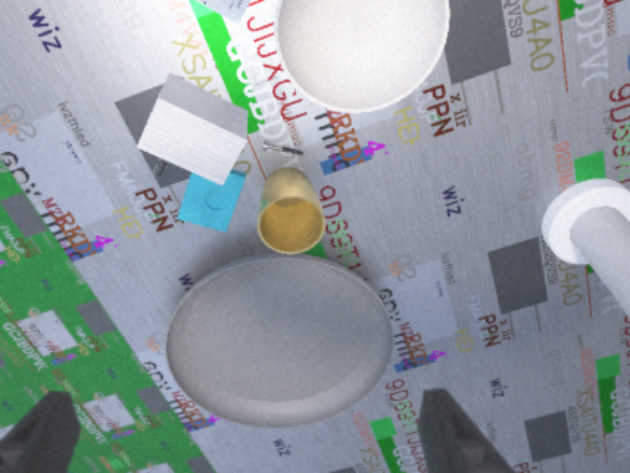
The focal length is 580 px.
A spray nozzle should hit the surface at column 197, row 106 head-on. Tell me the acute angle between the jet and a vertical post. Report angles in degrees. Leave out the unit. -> 90
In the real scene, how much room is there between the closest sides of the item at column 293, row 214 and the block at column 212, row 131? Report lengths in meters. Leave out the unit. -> 0.039
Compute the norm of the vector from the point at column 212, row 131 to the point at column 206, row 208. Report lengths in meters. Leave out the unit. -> 0.117
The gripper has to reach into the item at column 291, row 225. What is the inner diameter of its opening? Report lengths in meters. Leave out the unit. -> 0.054
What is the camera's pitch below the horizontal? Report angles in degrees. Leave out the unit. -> 57
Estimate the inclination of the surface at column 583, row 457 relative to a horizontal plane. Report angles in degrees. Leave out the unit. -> 0
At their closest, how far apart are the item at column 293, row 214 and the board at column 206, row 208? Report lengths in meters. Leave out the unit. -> 0.018
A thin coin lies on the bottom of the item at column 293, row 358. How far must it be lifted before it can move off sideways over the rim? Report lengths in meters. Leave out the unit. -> 0.024
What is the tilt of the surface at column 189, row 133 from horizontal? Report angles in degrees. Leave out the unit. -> 0
